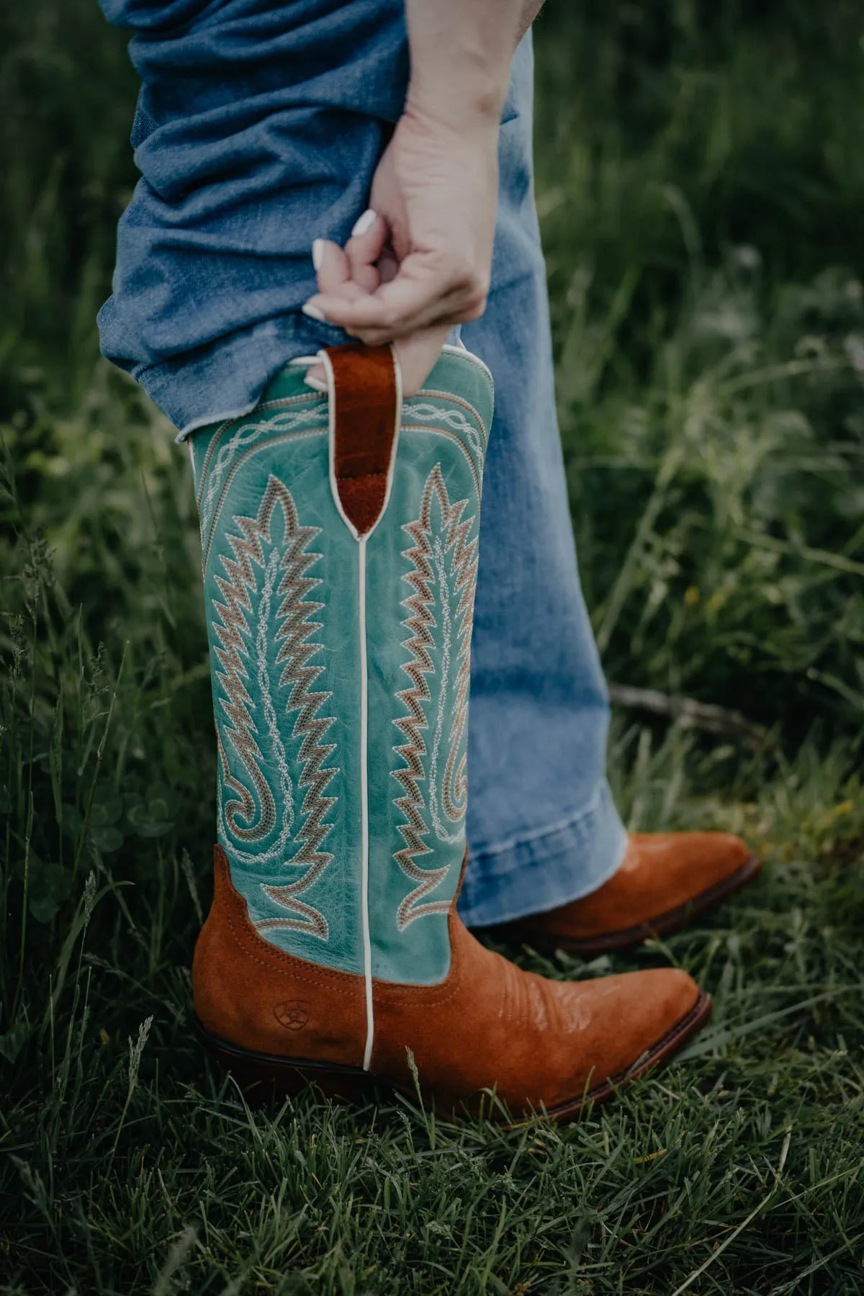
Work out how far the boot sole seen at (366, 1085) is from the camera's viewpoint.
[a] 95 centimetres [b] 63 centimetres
a
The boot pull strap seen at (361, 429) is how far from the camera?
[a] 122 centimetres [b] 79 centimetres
b
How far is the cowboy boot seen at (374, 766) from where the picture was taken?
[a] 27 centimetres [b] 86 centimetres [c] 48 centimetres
b
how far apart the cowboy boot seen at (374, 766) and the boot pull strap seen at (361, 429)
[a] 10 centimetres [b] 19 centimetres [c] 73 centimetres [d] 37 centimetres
b
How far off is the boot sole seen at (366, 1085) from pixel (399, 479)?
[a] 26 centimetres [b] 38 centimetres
b
